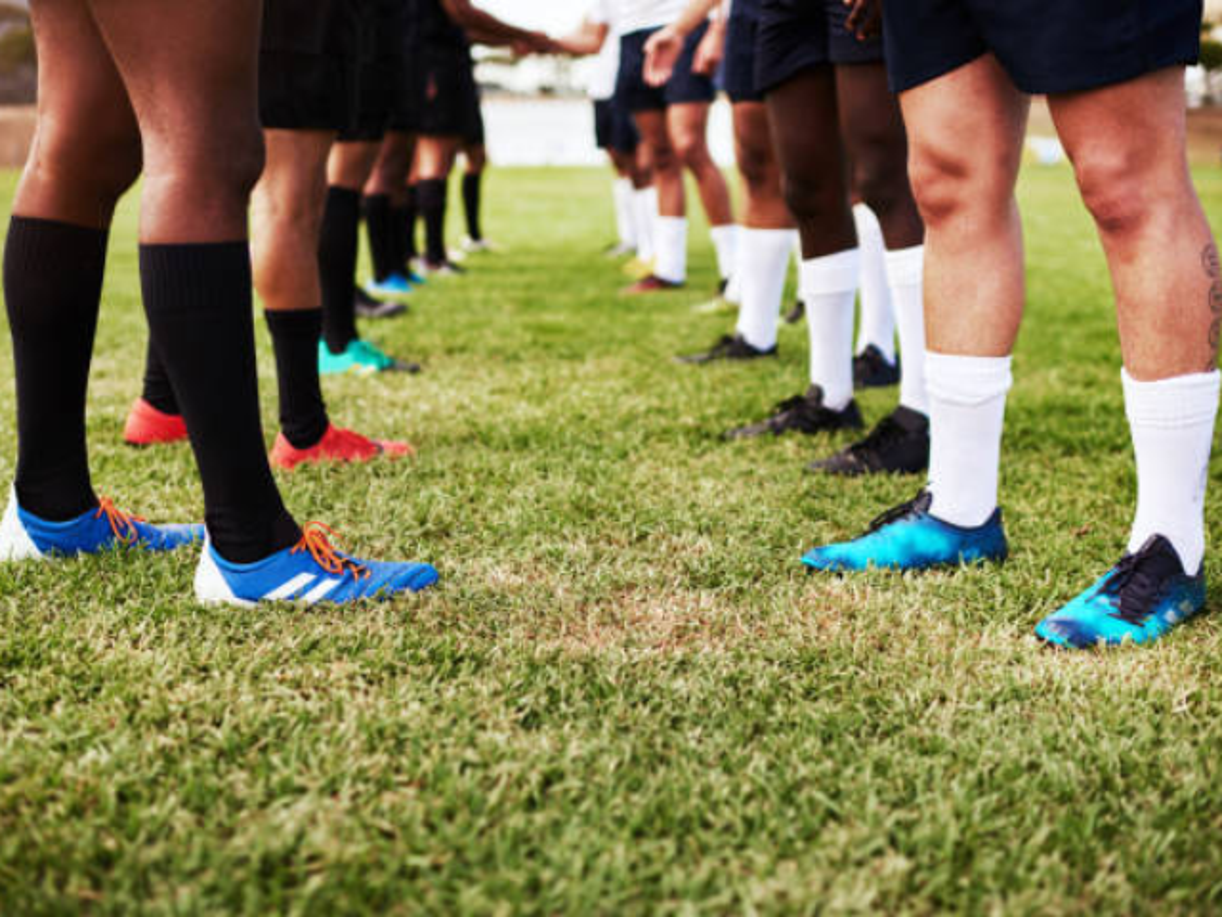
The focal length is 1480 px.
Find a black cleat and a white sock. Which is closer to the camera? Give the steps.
Black cleat: at (802, 417), depth ≈ 272.2 cm
White sock: at (1173, 459), depth ≈ 175.0 cm
Depths: 175.0 < 272.2
Closer to the camera: white sock
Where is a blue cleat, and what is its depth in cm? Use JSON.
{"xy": [306, 575], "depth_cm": 179.3}
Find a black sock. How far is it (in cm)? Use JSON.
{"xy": [216, 386], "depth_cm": 171.4}
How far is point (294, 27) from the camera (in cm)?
238.9
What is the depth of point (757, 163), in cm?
338.0
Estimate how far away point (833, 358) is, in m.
2.749
